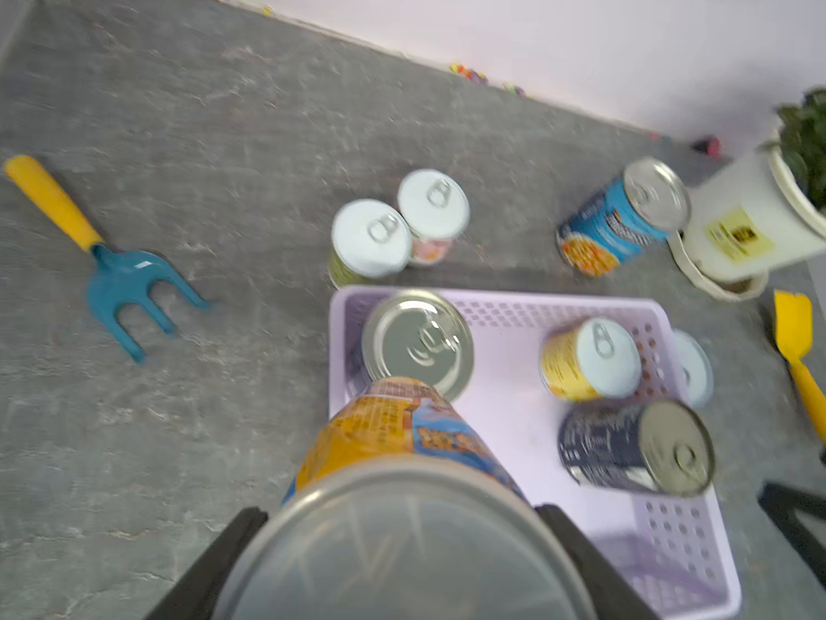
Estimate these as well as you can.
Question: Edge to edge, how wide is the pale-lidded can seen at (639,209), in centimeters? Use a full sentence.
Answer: A gripper closing on the pale-lidded can seen at (639,209) needs an opening of about 7.4 cm.

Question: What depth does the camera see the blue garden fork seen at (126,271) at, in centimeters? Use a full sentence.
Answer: Measured from the camera, the blue garden fork seen at (126,271) is 33.7 cm away.

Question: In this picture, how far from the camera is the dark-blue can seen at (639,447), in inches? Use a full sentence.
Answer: The dark-blue can seen at (639,447) appears at a camera distance of 11.9 in.

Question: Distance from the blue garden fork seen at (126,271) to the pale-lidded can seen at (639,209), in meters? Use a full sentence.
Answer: The distance of the pale-lidded can seen at (639,209) from the blue garden fork seen at (126,271) is about 0.497 m.

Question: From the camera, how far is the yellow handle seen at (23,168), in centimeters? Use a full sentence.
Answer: In this image, the depth of the yellow handle seen at (23,168) is roughly 33.1 cm.

